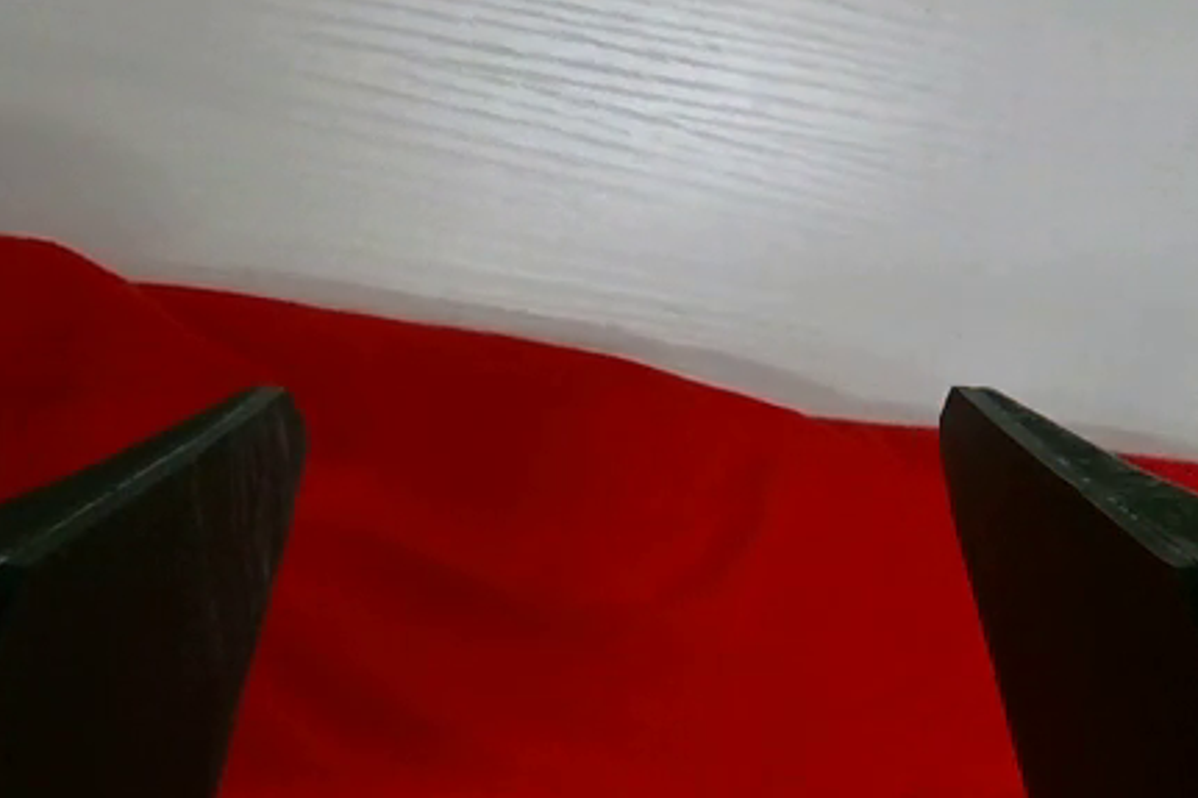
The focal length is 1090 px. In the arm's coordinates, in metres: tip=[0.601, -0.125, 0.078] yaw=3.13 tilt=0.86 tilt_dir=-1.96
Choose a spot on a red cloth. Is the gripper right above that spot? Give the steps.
Red cloth: pixel (624, 663)
Where the gripper would land: (514, 354)
Error right in the picture: about 0.022 m
Error up in the picture: about -0.063 m
Picture right, in the arm's axes = (cos(yaw), sin(yaw)) = (cos(3.13), sin(3.13)) = (-1.000, 0.012)
Picture up, in the arm's axes = (-sin(yaw), cos(yaw)) = (-0.012, -1.000)
Move = error right * picture right + error up * picture up = 0.022 * (-1.000, 0.012) + (-0.063) * (-0.012, -1.000) = (-0.021, 0.063) m
New position = tip + move = (0.601, -0.125) + (-0.021, 0.063) = (0.580, -0.062) m
Length of the move = sqrt((-0.021)^2 + 0.063^2) = 0.066 m
Lined up (within 0.02 m)? 0.066 >= 0.02, so no
